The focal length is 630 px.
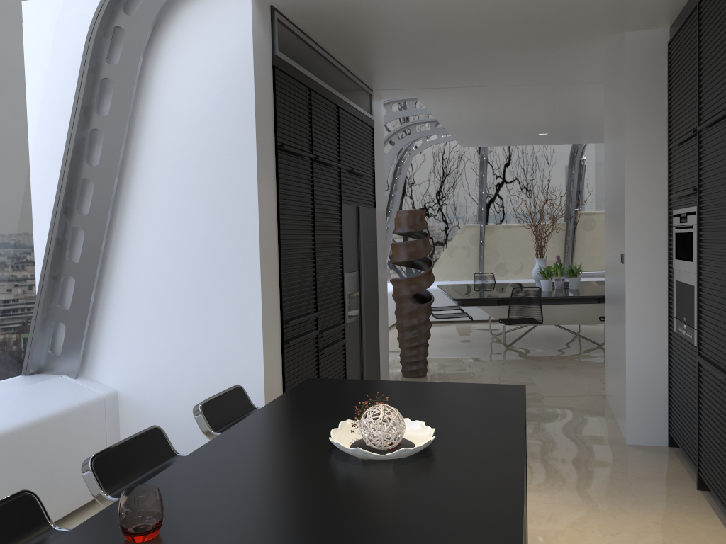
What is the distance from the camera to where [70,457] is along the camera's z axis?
3447mm

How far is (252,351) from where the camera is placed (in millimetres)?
3569

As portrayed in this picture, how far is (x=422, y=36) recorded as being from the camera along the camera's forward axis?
433cm

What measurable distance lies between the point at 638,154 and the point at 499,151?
21.4 ft

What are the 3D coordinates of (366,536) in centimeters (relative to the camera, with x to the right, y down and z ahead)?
(1, 58, 137)

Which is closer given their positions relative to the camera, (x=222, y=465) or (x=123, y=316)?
(x=222, y=465)

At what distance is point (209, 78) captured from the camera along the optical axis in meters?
3.55

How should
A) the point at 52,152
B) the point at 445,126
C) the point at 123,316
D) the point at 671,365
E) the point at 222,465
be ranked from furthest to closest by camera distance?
the point at 445,126 > the point at 671,365 > the point at 123,316 > the point at 52,152 > the point at 222,465

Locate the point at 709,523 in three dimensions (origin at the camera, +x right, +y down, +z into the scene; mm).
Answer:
(1785, 1299, 3240)

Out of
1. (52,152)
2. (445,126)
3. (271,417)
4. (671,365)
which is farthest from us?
(445,126)

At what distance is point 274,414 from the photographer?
2372mm

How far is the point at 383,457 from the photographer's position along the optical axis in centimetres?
184

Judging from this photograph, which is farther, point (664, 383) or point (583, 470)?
point (664, 383)

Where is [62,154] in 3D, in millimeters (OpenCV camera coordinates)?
(-1736, -677, 3627)

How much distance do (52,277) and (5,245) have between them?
1.37 feet

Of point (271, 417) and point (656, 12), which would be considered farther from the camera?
point (656, 12)

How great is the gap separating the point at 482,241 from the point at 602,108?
4430 millimetres

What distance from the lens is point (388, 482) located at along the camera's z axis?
1.68 m

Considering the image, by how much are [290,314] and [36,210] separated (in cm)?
157

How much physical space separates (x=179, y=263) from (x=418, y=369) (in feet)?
12.2

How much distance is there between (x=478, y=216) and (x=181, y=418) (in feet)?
27.3

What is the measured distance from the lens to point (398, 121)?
900cm

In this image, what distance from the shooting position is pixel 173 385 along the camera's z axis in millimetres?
3725
